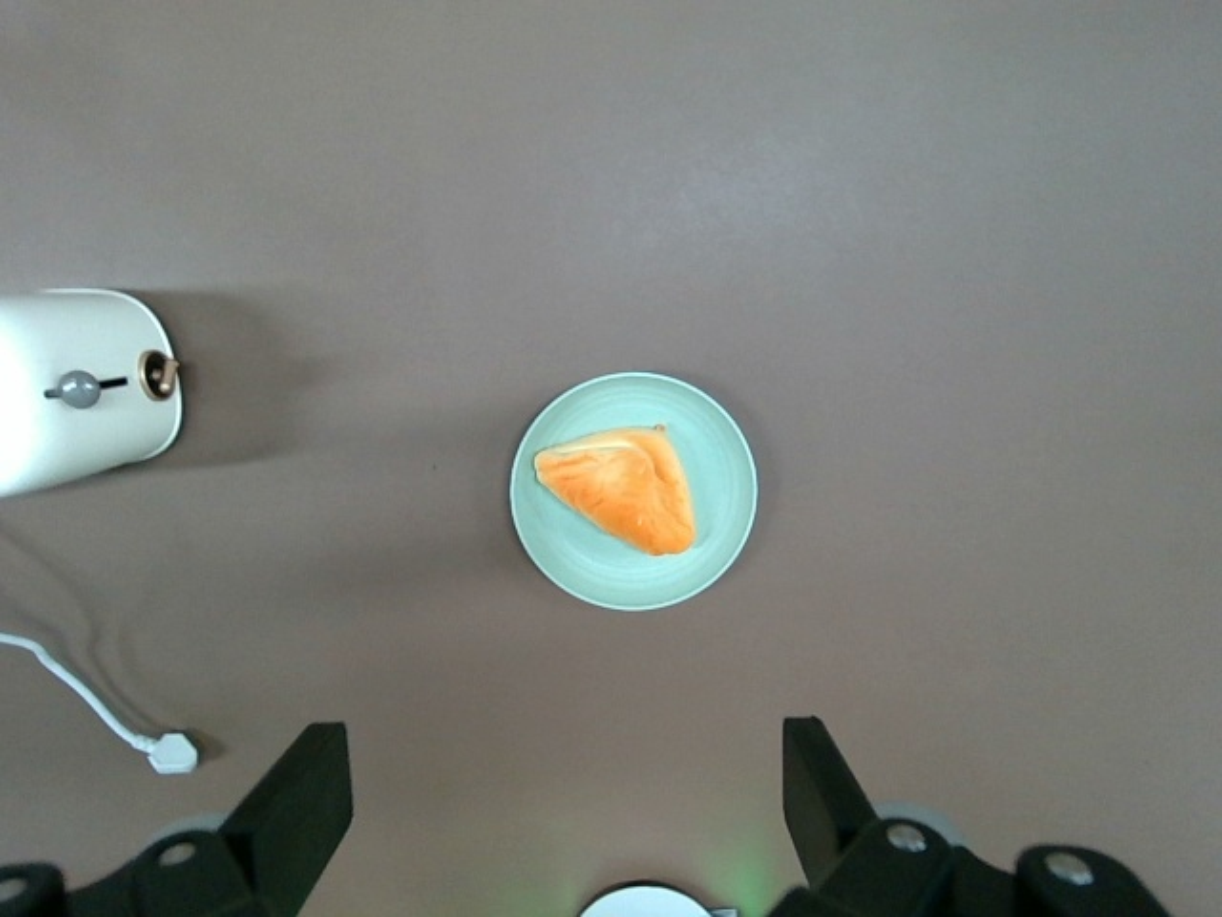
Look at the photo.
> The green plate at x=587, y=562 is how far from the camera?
The green plate at x=587, y=562 sits about 61.6 cm away.
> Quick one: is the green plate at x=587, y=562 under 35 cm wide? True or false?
true
